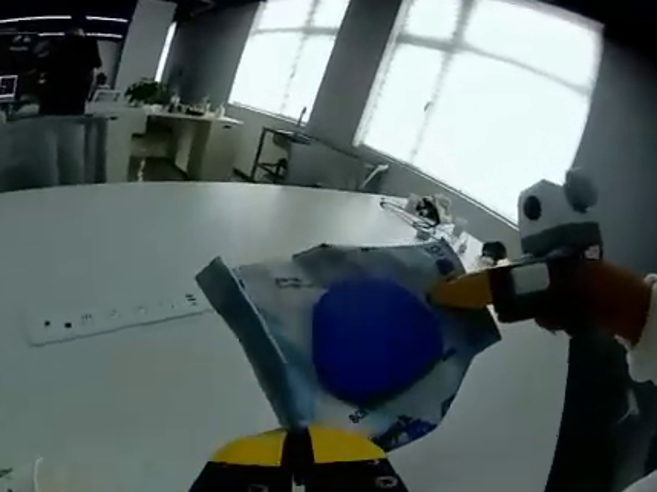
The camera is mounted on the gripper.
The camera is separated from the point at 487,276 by 0.220 m.
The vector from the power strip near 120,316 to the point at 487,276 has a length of 0.441 m.
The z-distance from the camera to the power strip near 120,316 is 0.372 m.
